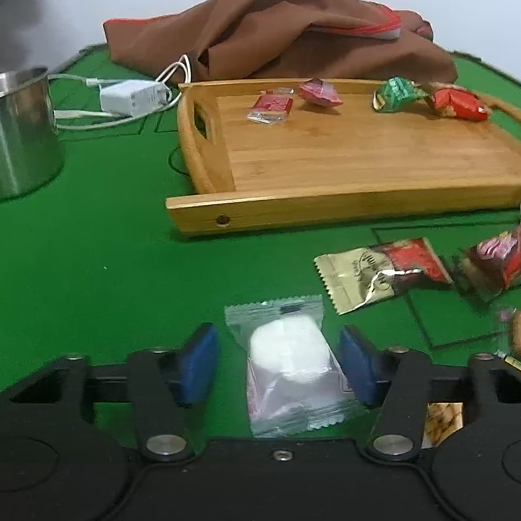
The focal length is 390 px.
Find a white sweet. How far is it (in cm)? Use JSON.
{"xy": [291, 348], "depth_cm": 15.2}
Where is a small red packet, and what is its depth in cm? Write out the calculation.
Position in the image: (317, 90)
Endpoints: (299, 85), (341, 99)
Size in the image = √((341 − 299)² + (99 − 85)²) = 44 px
Physical size ≈ 4.5 cm
Depth = focal length × physical size / size in the image = 390 × 4.5 / 44 = 39.9 cm
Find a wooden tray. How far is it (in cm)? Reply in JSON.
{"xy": [351, 160], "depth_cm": 29.9}
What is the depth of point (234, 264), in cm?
21.5
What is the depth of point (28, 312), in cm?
17.6
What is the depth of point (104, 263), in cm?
21.1
